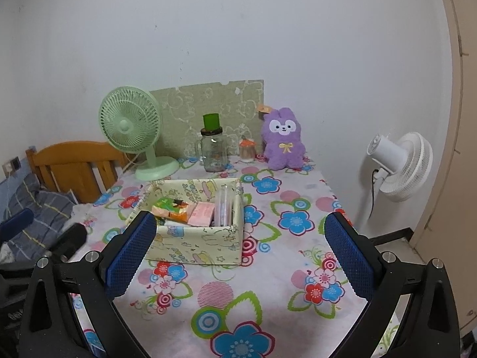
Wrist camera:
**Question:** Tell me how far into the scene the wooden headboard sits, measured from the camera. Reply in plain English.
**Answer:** It's about 31.7 inches away.

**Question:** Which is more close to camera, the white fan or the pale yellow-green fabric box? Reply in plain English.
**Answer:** The pale yellow-green fabric box.

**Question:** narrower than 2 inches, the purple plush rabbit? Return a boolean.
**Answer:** false

